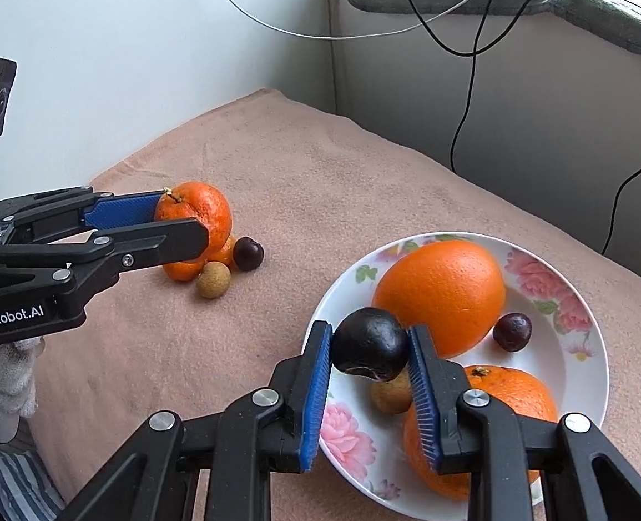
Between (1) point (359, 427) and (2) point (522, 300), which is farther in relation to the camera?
(2) point (522, 300)

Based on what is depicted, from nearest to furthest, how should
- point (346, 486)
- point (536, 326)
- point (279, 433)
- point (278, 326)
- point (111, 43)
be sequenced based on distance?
point (279, 433), point (346, 486), point (536, 326), point (278, 326), point (111, 43)

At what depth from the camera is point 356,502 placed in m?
0.146

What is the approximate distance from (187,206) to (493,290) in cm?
15.3

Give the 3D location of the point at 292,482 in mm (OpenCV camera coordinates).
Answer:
(-19, 120, 157)

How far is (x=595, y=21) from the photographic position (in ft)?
0.614

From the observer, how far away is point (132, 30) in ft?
0.939

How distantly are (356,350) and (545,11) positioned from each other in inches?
14.22

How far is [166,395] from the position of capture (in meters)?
0.198

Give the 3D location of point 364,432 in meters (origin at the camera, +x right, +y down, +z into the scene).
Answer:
(0.020, 0.088, 0.158)

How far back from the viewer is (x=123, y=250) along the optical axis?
0.118m

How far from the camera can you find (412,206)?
10.98 inches

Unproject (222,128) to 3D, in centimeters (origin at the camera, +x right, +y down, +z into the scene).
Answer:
(-13.0, -16.7, 40.5)

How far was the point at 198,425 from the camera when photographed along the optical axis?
0.076 meters

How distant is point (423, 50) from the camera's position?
0.371 meters

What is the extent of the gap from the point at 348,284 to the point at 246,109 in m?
0.337

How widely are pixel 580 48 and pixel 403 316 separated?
1.079 feet

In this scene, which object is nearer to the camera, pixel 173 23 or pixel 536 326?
pixel 536 326

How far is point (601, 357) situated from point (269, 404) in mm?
185

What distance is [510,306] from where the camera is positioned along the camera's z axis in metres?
0.194

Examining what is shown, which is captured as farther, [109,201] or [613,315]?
[613,315]

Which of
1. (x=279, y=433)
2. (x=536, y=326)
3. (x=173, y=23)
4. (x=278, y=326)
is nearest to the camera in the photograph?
(x=279, y=433)

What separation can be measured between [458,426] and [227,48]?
19.09 inches
